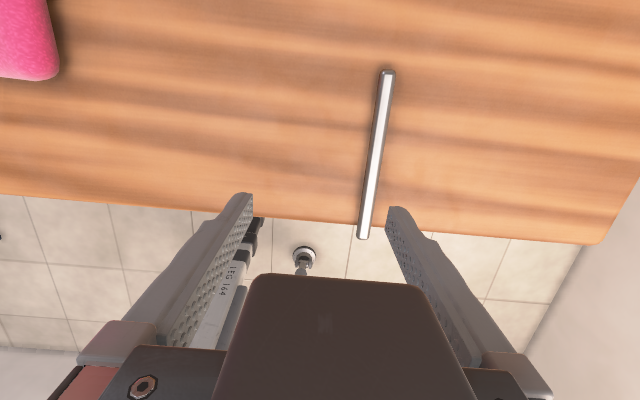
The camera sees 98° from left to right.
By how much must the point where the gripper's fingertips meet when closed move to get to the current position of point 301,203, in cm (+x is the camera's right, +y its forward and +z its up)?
(-1.9, 10.8, 0.4)

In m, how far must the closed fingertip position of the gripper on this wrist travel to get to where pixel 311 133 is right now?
0.105

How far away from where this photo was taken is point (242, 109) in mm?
242

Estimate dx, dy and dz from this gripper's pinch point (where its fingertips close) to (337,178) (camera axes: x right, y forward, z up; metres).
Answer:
(0.017, 0.097, 0.028)

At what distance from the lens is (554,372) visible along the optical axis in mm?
1203

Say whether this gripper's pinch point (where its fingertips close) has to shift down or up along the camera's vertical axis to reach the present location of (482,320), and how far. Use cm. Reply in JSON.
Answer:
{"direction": "down", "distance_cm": 3.0}

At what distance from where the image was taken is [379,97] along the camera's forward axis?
22.8cm

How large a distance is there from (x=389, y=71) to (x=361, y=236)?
15.2cm

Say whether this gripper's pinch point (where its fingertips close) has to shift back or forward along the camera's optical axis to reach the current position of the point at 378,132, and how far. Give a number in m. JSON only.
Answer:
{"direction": "forward", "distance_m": 0.070}

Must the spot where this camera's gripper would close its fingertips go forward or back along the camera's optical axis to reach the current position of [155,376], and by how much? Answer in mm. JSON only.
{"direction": "back", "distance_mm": 116}

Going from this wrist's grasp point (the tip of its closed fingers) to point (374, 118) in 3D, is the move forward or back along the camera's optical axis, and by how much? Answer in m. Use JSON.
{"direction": "forward", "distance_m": 0.068}

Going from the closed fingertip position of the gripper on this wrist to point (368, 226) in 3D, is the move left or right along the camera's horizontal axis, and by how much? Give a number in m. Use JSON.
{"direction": "right", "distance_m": 0.048}

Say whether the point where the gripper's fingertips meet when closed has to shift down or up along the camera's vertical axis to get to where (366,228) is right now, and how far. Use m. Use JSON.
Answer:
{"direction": "down", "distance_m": 0.021}

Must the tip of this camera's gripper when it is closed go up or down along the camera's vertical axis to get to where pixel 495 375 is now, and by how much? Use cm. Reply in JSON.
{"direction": "down", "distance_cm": 3.0}

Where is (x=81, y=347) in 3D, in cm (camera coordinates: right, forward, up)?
(-119.4, 138.9, -73.8)

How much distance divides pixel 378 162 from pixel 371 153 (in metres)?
0.011

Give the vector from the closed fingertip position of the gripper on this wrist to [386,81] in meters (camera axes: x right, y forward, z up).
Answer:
(0.053, 0.054, 0.102)

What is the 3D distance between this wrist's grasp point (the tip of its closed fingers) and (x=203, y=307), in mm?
88

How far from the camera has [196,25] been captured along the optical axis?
0.217 metres
